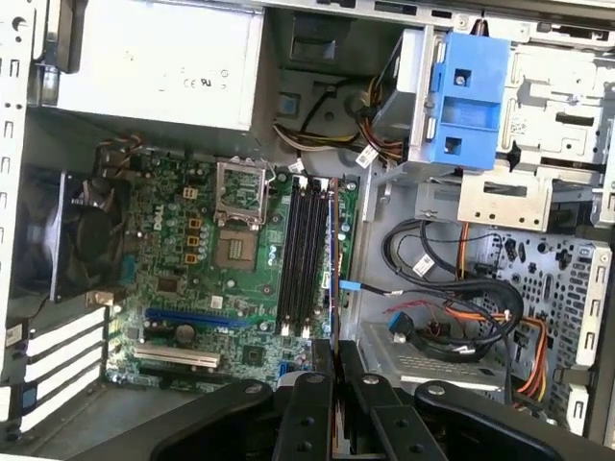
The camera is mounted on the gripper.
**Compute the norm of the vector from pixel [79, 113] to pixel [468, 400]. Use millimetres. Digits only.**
283

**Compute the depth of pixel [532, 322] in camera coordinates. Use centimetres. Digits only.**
30.1

